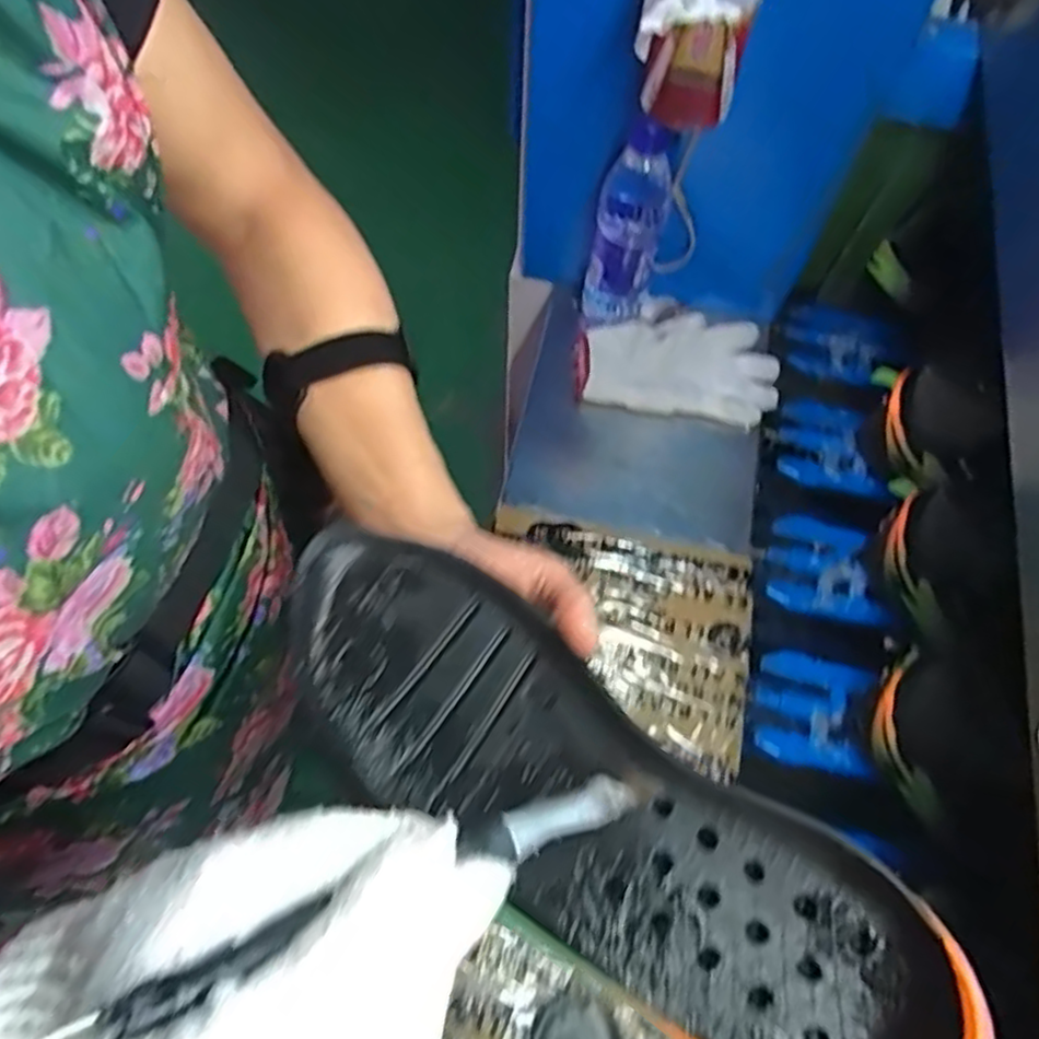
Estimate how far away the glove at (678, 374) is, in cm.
77.0
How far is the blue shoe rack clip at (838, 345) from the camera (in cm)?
84.7
